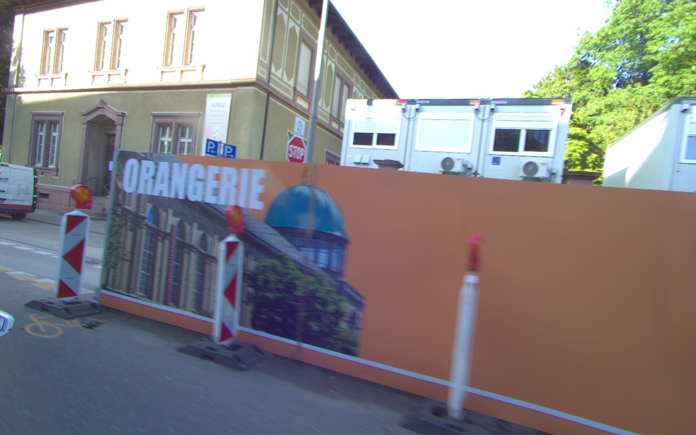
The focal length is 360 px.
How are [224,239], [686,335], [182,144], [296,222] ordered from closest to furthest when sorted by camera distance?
[686,335] → [296,222] → [224,239] → [182,144]

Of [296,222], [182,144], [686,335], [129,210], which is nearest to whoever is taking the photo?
[686,335]

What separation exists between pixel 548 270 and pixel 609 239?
19.4 inches

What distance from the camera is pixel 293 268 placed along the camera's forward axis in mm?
3671

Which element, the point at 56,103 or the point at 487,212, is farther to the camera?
the point at 56,103

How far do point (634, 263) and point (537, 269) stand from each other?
67 centimetres

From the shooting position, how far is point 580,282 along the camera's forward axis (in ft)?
9.39

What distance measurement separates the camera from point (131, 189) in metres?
4.55

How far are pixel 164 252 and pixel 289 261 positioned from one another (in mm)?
1713

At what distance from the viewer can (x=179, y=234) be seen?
423 centimetres

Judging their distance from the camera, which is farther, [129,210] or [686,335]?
[129,210]

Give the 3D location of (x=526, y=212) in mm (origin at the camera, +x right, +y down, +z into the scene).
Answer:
(1503, -124, 3033)

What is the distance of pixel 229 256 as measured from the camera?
11.9 ft

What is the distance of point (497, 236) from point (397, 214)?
0.89 metres

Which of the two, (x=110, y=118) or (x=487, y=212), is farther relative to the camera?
(x=110, y=118)

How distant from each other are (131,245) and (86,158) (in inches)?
626

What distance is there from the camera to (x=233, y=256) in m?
3.69

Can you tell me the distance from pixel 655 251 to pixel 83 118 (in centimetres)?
2090

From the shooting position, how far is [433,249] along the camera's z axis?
3257 millimetres

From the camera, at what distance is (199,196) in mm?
4147

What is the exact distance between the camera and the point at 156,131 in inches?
590

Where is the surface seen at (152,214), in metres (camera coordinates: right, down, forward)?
(-2.42, -0.15, 4.38)

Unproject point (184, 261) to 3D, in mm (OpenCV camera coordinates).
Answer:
(-1944, 388, 4210)
